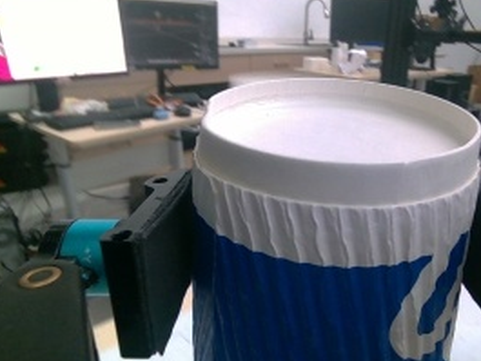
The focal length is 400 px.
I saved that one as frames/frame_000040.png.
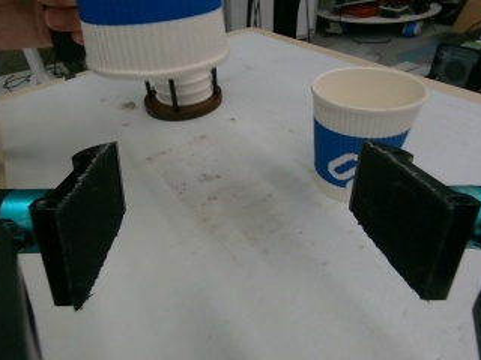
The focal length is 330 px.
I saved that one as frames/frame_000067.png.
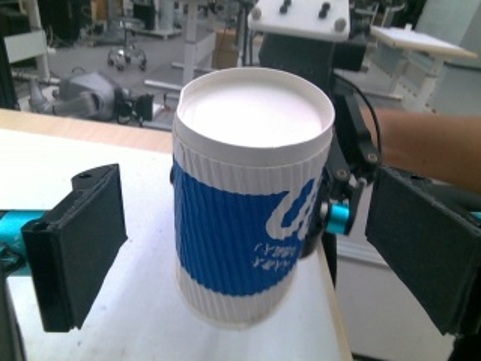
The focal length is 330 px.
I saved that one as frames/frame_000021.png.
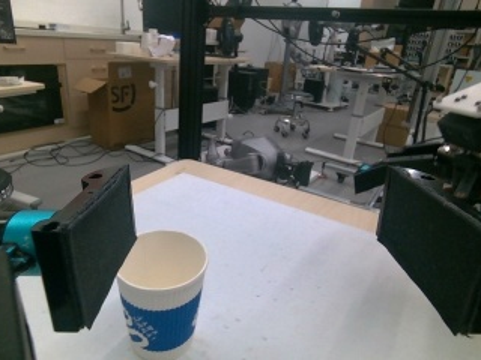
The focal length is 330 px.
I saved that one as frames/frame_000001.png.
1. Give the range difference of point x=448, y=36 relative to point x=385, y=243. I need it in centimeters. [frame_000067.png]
around 259.0 centimetres
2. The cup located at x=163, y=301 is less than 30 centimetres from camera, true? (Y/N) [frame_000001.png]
Y
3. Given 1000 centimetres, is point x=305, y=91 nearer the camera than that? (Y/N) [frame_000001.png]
Y
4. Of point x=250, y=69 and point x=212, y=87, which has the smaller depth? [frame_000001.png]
point x=212, y=87
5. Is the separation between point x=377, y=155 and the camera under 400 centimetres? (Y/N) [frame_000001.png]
Y
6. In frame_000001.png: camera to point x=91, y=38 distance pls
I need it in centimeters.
around 262.1 centimetres
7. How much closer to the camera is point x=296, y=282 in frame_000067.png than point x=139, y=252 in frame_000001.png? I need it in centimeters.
6.3 centimetres
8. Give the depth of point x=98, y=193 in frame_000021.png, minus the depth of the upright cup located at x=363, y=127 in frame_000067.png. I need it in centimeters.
-14.9 centimetres
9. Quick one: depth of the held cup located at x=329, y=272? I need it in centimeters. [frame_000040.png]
around 6.7 centimetres
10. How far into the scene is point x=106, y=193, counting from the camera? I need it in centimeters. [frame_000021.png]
around 8.7 centimetres
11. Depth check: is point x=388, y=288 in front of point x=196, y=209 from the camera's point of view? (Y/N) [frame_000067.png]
Y
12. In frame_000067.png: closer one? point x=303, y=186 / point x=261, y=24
point x=303, y=186
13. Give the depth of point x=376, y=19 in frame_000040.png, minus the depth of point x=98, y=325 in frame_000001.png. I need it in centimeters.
284.9 centimetres
